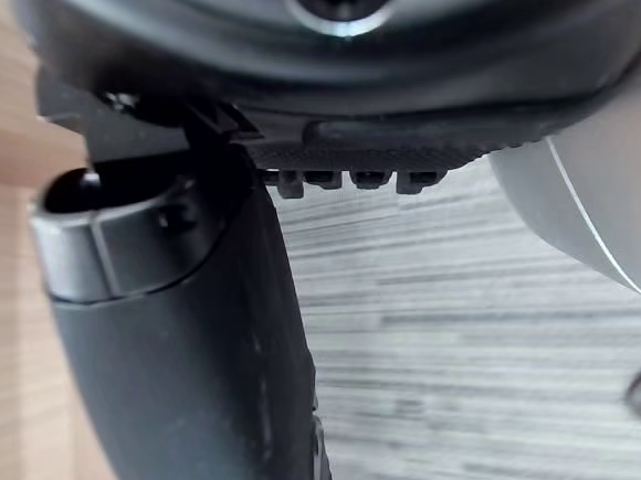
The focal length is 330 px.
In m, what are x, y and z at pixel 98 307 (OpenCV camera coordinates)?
(-0.034, 0.010, 0.050)

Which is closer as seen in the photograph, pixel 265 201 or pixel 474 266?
pixel 265 201

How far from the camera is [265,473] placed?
0.07 meters

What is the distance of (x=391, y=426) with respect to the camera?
0.60 m

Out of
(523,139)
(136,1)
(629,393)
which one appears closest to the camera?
(136,1)

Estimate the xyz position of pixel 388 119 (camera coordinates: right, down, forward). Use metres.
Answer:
(0.012, -0.021, 0.059)

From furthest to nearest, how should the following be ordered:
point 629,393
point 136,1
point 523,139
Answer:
point 629,393 → point 523,139 → point 136,1

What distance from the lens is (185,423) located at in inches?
2.25

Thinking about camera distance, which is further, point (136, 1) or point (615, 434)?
point (615, 434)

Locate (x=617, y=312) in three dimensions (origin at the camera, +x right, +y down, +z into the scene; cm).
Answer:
(43.0, 10.6, 47.5)

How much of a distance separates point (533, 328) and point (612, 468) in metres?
0.22

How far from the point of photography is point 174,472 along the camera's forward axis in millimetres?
61

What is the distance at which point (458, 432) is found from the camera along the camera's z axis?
1.808 feet

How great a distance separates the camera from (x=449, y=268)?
1.892 ft

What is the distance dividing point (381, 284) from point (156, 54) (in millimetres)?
609

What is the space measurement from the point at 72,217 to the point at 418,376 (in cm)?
63.0

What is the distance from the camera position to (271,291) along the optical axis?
64mm

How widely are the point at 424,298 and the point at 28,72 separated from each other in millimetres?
723

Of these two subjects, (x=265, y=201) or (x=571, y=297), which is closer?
(x=265, y=201)

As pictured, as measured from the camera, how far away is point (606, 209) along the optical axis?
0.552 feet

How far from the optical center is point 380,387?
612 mm

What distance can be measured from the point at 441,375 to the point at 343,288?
0.23 m

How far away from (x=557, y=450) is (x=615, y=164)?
538 millimetres
